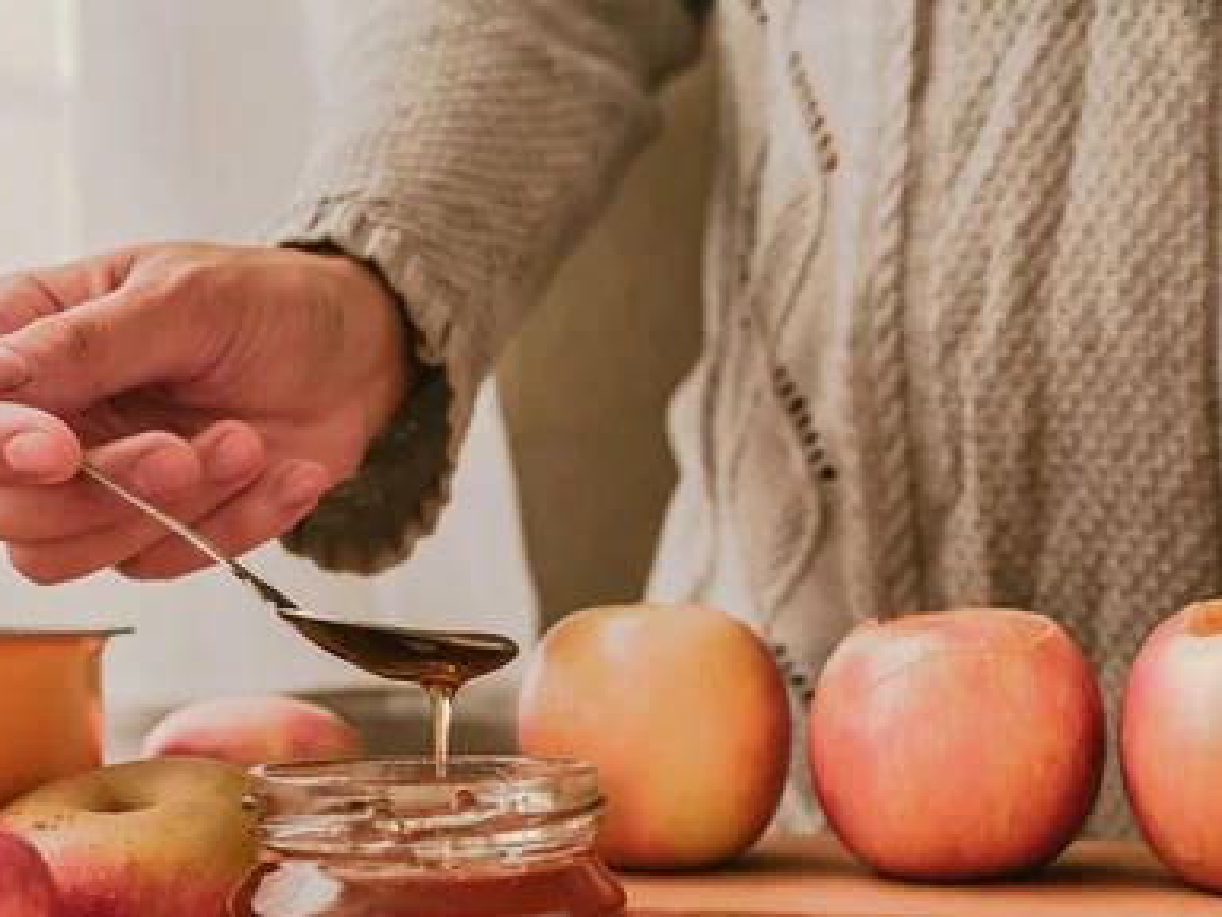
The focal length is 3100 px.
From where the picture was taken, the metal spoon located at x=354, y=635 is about 738 mm away.
